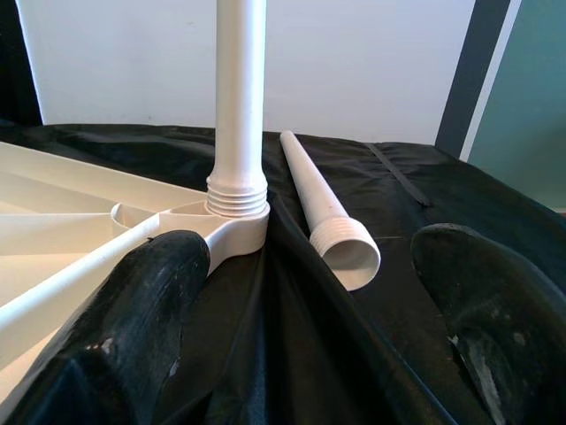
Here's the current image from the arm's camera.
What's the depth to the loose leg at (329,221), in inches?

9.7

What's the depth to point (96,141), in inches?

18.1

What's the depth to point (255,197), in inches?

10.6

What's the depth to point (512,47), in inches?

27.6

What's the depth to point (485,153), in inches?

31.0

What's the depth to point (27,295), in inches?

5.7

